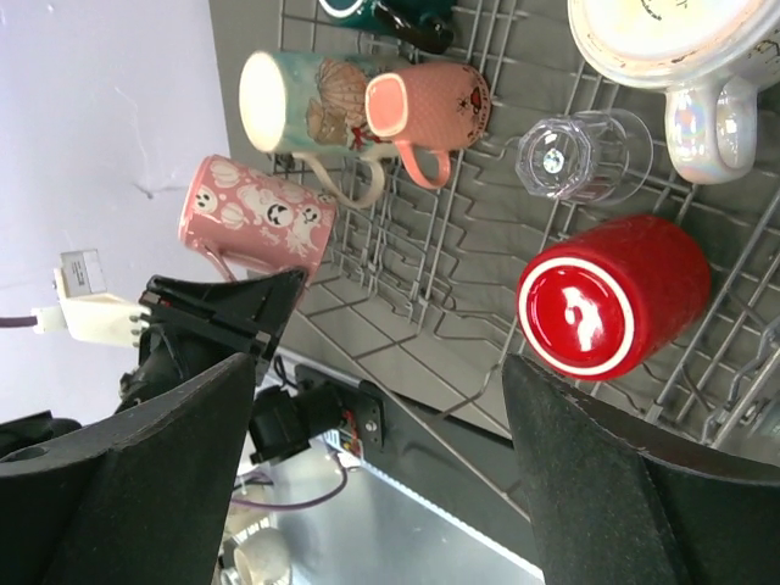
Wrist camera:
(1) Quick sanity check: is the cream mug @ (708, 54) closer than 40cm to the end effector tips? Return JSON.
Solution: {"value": true}
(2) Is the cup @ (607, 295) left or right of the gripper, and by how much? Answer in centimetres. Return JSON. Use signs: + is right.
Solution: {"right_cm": 12.0}
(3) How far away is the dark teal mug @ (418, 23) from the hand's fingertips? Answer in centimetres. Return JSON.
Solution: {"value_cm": 32.1}
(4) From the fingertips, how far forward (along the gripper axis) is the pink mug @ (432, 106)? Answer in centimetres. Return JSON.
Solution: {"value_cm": 24.8}
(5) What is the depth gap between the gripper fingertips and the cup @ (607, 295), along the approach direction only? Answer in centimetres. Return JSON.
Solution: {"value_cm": 8.2}
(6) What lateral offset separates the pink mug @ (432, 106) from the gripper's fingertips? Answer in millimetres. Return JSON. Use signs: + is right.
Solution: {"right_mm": 35}
